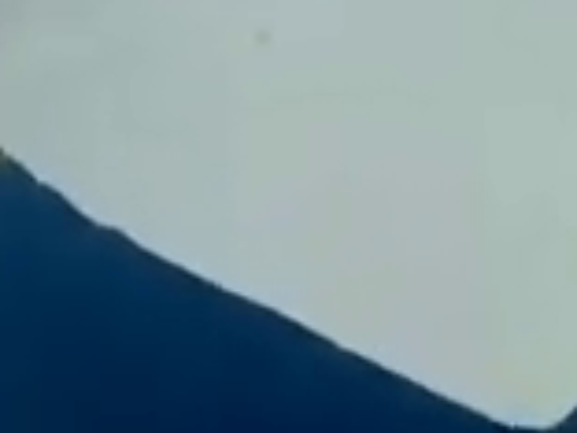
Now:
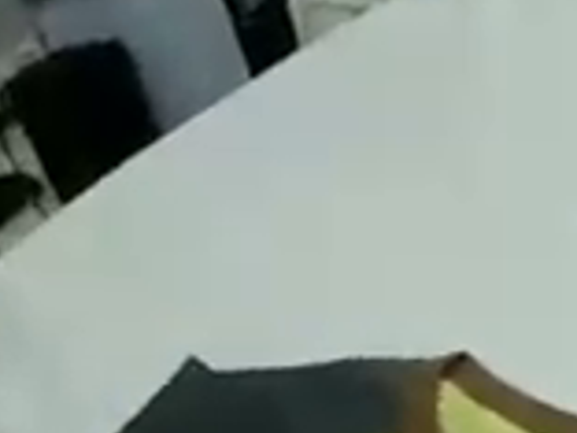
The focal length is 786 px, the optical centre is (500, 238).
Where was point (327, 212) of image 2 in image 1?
out of view
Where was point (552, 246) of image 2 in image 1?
out of view
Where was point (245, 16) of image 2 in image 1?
out of view
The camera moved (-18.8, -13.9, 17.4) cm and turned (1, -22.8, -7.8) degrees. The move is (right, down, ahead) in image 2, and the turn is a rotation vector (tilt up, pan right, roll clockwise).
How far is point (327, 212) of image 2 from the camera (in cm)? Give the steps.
In image 1: out of view, so can't triangulate
Estimated depth ≈ 50.0 cm
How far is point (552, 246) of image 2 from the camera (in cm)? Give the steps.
In image 1: out of view, so can't triangulate
Estimated depth ≈ 41.7 cm
